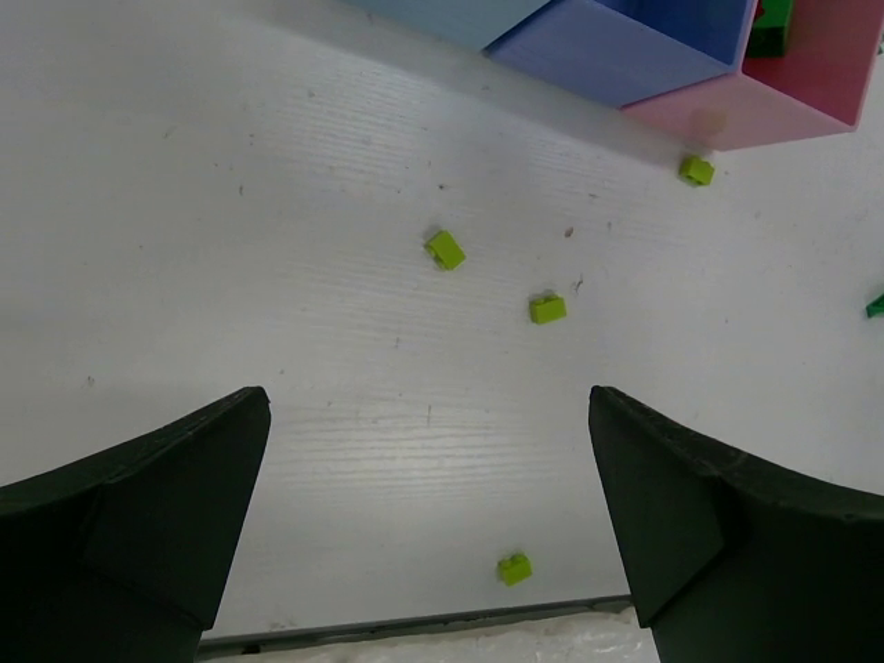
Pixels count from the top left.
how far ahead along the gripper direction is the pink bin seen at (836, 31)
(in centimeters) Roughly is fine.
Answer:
18 centimeters
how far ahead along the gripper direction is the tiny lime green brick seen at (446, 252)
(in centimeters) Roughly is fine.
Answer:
10 centimeters
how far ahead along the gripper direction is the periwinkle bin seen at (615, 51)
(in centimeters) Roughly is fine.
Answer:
13 centimeters
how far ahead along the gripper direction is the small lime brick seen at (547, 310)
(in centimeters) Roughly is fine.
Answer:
10 centimeters
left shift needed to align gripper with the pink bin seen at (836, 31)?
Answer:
no
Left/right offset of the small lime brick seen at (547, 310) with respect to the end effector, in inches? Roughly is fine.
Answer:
2 inches right
